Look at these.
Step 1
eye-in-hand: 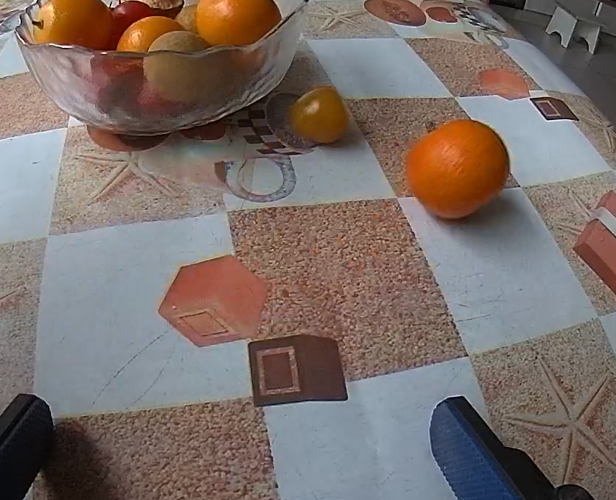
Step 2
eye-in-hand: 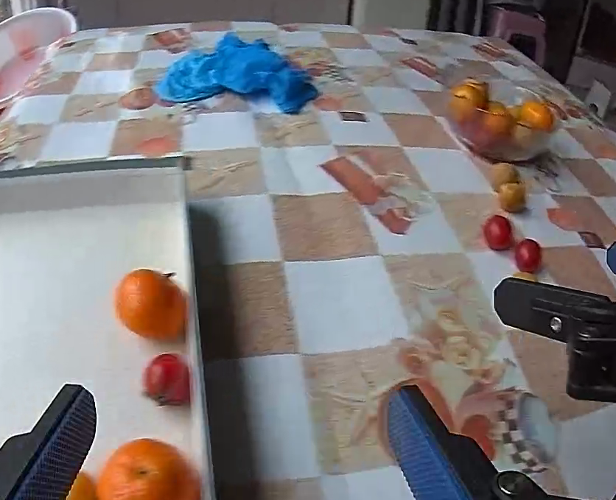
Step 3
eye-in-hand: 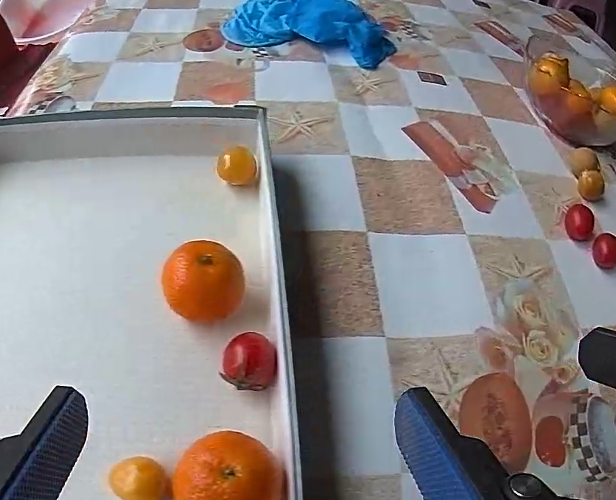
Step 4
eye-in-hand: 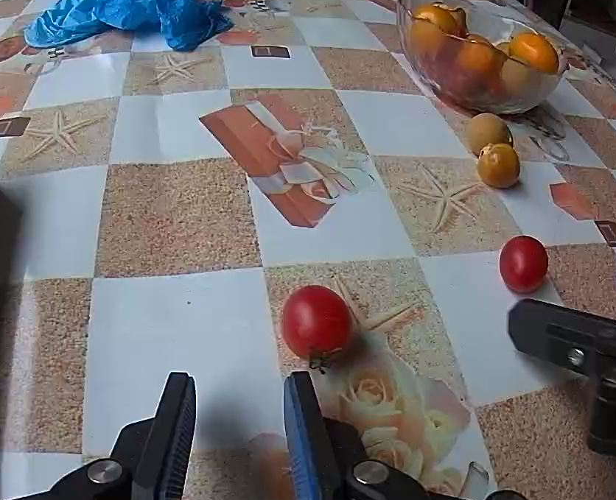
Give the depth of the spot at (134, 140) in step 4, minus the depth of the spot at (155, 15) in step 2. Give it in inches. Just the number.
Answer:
-48.9
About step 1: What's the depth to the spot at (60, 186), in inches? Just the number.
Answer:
6.1
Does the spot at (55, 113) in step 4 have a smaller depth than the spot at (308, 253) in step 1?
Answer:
No
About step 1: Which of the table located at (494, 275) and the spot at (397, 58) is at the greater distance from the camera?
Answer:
spot at (397, 58)
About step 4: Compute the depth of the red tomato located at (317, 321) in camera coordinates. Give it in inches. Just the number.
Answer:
5.2
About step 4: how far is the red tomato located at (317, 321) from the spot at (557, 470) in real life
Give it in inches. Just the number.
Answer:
4.0
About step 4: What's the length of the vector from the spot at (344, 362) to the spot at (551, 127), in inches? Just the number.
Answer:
10.0
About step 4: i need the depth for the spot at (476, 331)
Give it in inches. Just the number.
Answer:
6.4
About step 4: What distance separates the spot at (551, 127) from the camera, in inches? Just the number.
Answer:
11.5
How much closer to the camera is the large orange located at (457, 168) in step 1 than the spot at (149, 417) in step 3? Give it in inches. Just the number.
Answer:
1.2
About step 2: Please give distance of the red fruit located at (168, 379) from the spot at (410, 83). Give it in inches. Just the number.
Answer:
17.9
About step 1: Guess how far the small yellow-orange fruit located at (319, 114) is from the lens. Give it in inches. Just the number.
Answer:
6.8
